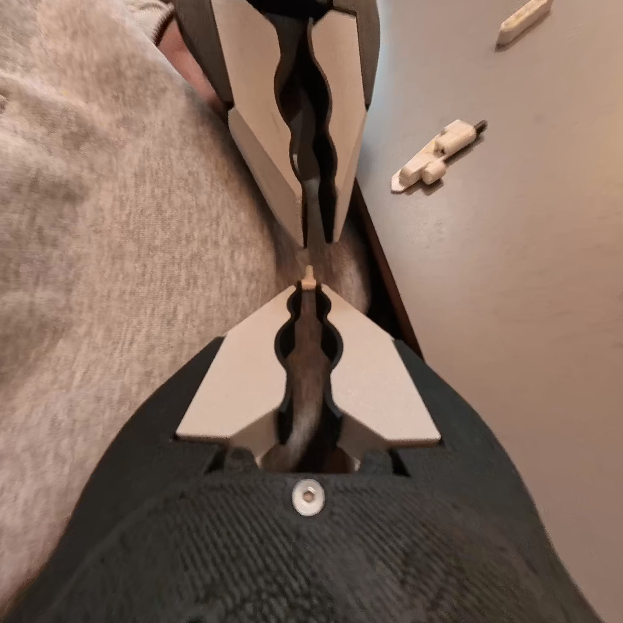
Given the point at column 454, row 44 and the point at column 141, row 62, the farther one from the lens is the point at column 454, row 44.
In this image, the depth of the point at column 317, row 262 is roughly 143 mm.
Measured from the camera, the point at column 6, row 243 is 90 mm away.
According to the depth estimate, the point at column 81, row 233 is 108 mm from the camera.
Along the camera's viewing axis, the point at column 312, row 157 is 161 mm out.
